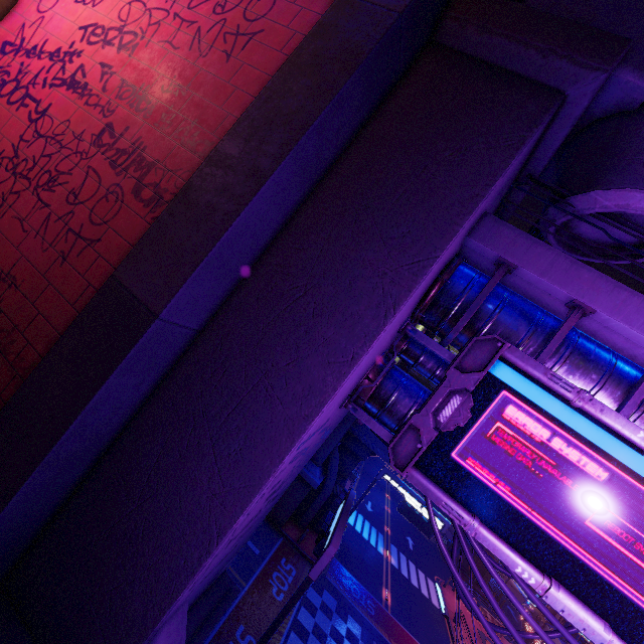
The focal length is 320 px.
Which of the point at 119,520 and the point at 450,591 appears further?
the point at 450,591

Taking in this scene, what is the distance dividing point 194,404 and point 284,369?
5.85ft

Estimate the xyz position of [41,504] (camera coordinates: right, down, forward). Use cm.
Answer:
(-475, 310, 546)

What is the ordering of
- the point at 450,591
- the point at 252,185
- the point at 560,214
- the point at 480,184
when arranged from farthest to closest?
1. the point at 450,591
2. the point at 560,214
3. the point at 480,184
4. the point at 252,185

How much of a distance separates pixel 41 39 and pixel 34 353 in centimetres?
753

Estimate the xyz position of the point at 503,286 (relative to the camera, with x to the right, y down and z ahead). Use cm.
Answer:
(390, -77, 691)

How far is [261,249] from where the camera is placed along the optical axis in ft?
19.9

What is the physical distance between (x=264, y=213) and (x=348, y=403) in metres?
4.30

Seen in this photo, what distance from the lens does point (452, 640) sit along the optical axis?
78.6 ft

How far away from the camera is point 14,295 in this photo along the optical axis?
6.08 meters

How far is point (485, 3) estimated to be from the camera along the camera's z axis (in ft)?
19.7

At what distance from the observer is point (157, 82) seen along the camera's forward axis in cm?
647

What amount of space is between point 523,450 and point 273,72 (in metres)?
8.08

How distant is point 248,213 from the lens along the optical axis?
518 cm

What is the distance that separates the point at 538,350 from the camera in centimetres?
620

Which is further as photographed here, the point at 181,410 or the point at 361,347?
the point at 181,410

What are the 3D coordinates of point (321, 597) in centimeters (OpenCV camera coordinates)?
(-3, 1592, 1862)

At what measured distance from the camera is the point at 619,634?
5.00 metres

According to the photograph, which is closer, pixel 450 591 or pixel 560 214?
pixel 560 214

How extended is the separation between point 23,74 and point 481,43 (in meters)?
9.93

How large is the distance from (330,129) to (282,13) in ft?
9.24

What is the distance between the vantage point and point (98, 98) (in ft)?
22.1

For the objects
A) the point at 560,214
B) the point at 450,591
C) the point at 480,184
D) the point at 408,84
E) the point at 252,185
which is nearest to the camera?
the point at 252,185
